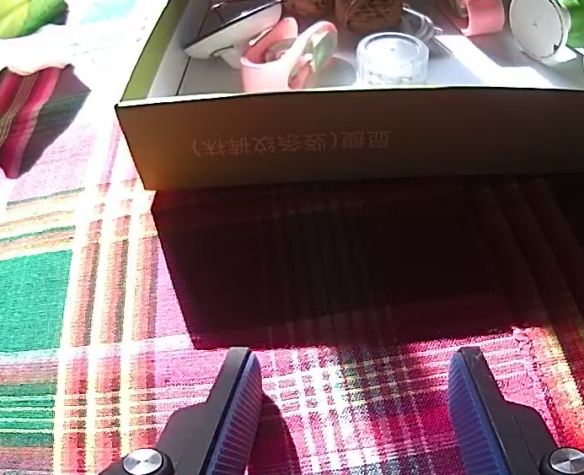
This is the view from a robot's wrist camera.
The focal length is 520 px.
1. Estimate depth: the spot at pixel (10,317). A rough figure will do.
6 in
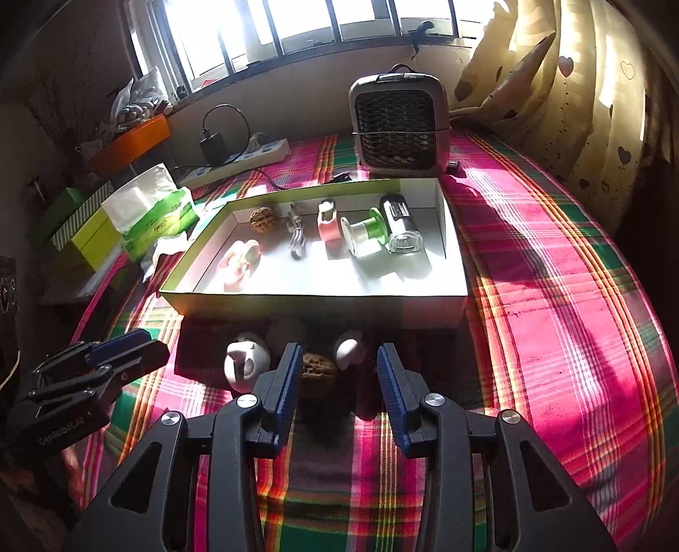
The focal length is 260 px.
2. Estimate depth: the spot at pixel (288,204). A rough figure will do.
11 in
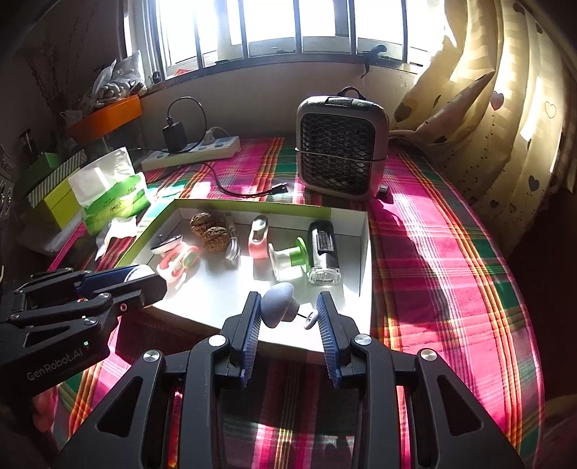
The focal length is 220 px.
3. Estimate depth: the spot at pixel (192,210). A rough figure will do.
11 in
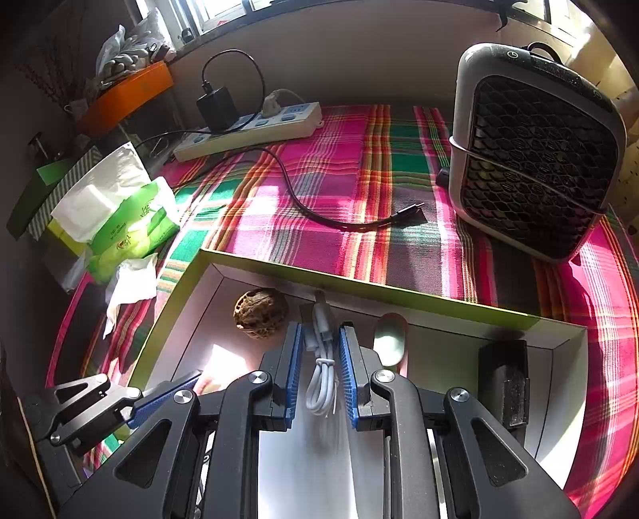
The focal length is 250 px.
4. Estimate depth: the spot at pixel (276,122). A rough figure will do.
11 in
